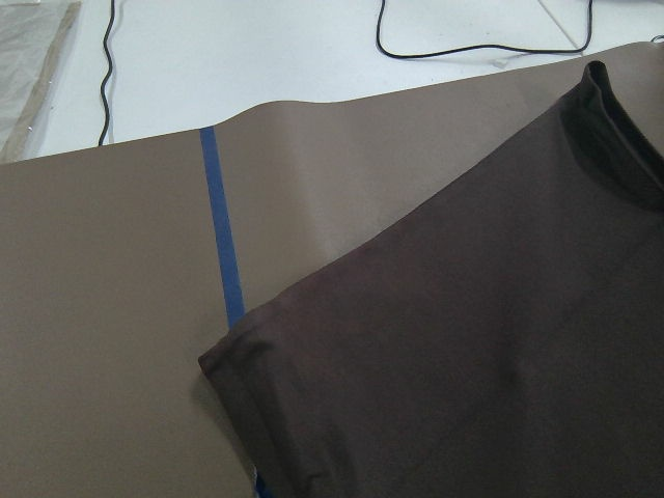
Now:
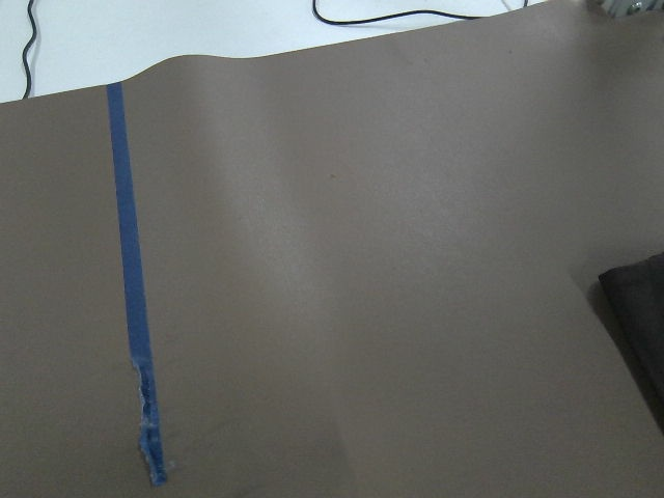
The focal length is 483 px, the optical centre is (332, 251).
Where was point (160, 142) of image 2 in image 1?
[254, 188]
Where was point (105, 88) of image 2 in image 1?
[198, 132]
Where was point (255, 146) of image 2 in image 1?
[346, 193]
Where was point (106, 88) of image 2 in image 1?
[199, 132]
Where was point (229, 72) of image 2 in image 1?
[316, 117]
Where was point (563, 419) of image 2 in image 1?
out of view
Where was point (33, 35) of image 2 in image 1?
[110, 69]
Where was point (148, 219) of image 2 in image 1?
[248, 265]
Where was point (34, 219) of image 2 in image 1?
[140, 263]
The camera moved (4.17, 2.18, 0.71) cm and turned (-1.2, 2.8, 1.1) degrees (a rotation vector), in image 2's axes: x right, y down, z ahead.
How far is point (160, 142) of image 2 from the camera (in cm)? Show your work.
Same point in image 1: (254, 188)
Lens distortion: small
With the camera's turn undone = (254, 188) rotated by (1.2, -2.8, -1.1) degrees = (228, 179)
Disparity in x = 228 - 160 = 68 px
Pixels from centre = 228 - 332 = -104 px
Depth = (focal length * move right - pixels from centre * move ahead) / disparity = (483 * 4.17 - (-104) * 0.71) / 68 = (2014.11 - (-73.84)) / 68 = 2087.95 / 68 = 30.7 cm
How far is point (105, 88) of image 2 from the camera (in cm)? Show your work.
Same point in image 1: (198, 132)
Lens distortion: small
With the camera's turn undone = (198, 132) rotated by (1.2, -2.8, -1.1) degrees = (169, 122)
Disparity in x = 169 - 105 = 64 px
Pixels from centre = 169 - 332 = -163 px
Depth = (focal length * move right - pixels from centre * move ahead) / disparity = (483 * 4.17 - (-163) * 0.71) / 64 = (2014.11 - (-115.73)) / 64 = 2129.84 / 64 = 33.3 cm
